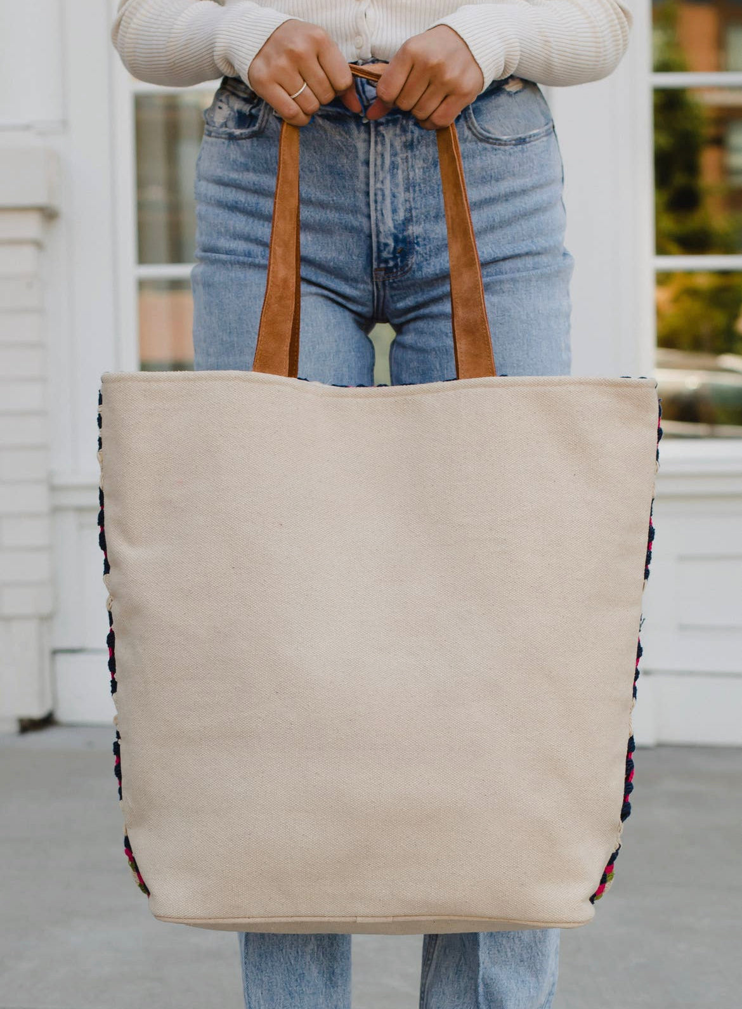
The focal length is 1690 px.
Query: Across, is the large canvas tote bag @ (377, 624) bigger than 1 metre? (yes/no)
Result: No.
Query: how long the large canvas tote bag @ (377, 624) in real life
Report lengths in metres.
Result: 0.67
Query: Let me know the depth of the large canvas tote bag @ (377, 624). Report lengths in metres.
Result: 1.33
